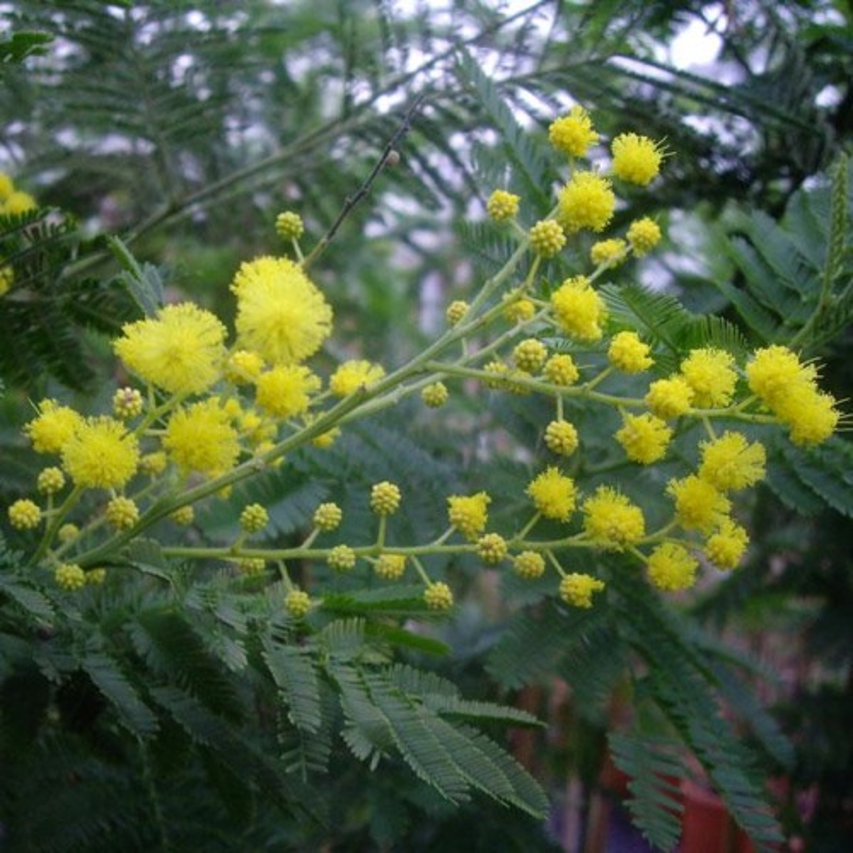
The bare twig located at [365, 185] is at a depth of 16.7 centimeters.
